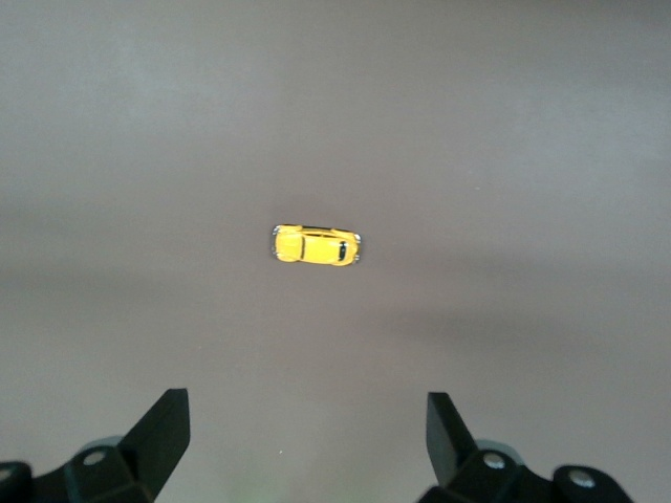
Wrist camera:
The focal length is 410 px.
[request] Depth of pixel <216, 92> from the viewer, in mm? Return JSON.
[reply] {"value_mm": 487}
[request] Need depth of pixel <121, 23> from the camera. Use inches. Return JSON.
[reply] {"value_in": 18.4}
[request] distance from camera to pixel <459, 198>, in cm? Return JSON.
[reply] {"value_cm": 51.7}
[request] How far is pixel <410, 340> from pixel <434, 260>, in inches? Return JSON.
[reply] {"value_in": 4.6}
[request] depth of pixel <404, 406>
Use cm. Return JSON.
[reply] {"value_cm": 58.7}
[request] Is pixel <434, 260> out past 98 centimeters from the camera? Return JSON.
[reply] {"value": false}
